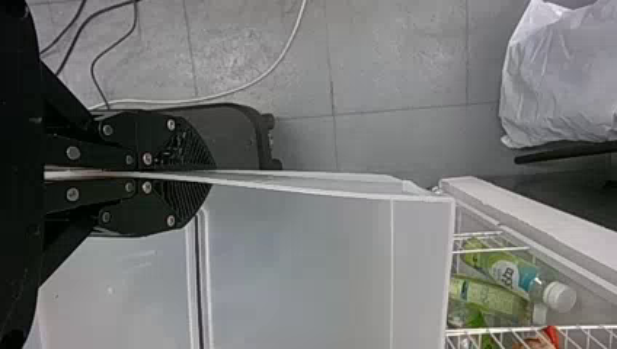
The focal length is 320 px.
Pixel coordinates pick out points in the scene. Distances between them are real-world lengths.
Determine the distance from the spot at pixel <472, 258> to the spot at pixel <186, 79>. Approx. 87.9 centimetres
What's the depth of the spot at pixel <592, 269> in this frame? Approx. 42.6 centimetres
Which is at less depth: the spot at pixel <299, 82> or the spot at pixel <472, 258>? The spot at pixel <472, 258>
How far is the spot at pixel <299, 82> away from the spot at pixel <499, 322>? Approx. 75.1 centimetres
